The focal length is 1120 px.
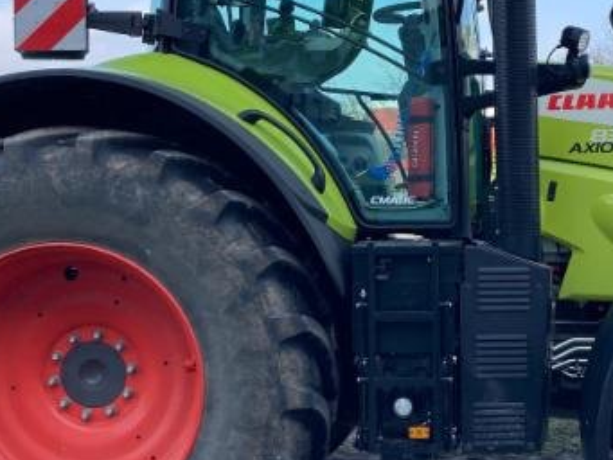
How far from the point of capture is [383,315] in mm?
3371

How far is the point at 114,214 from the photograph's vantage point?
3.29 meters

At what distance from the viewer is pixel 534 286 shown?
11.0 feet

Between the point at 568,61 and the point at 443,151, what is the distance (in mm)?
527

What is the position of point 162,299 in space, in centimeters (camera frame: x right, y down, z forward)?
(-42, 20, 341)

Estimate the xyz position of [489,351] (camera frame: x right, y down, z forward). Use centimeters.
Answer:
(55, 37, 335)

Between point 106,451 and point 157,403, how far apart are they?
22cm

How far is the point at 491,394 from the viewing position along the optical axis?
3342 mm

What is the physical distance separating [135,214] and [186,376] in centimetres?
51

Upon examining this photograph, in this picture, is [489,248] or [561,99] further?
[561,99]

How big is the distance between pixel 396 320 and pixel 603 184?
0.98 metres

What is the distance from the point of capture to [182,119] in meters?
3.45

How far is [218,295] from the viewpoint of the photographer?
10.6ft

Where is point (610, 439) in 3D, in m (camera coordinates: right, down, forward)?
(0.89, 0.61, 3.20)

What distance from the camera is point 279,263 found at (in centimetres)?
323

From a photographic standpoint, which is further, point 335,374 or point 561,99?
point 561,99

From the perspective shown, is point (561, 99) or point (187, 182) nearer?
point (187, 182)

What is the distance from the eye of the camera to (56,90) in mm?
3462

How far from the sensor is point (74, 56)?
11.6 feet

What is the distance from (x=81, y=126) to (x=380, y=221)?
98 centimetres

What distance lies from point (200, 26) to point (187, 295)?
961 mm
